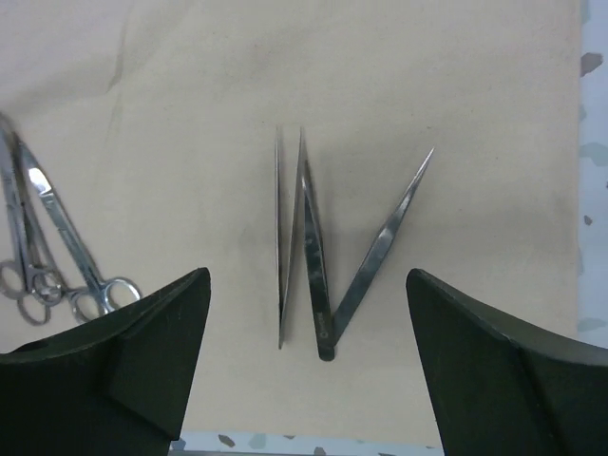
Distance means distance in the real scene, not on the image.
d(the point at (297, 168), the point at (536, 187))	12.0 cm
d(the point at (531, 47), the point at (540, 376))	16.0 cm
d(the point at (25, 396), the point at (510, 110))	19.9 cm
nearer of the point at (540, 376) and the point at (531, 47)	the point at (540, 376)
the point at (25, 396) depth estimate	5.4 cm
